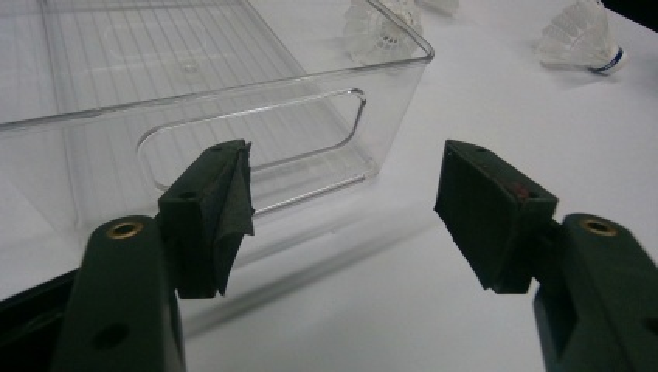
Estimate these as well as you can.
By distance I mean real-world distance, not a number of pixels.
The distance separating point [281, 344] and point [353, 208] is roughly 3.1 in.
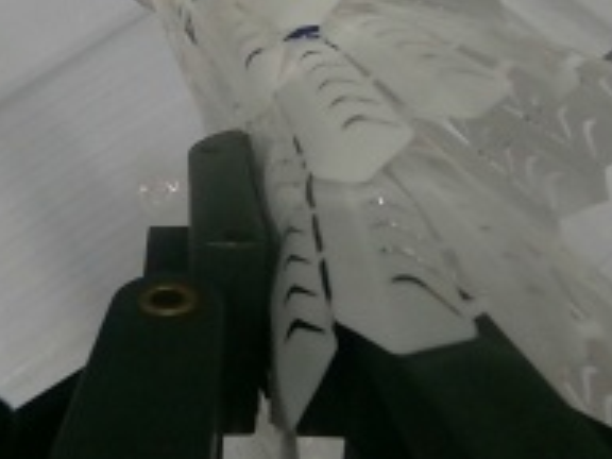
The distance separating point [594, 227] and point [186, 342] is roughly 7.4 in.
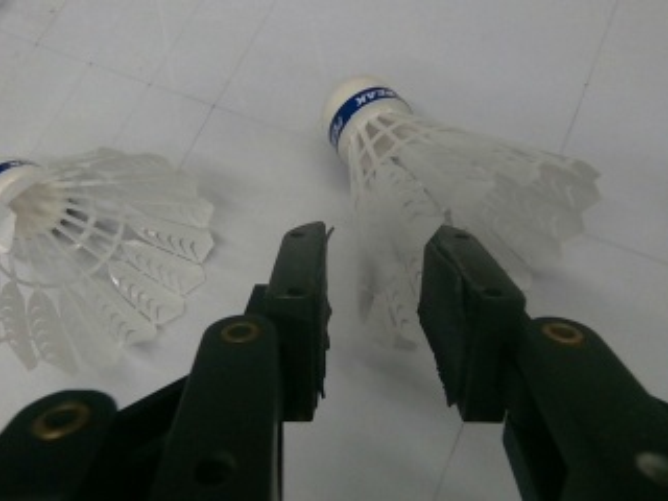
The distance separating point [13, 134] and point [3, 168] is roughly 1.7 in.
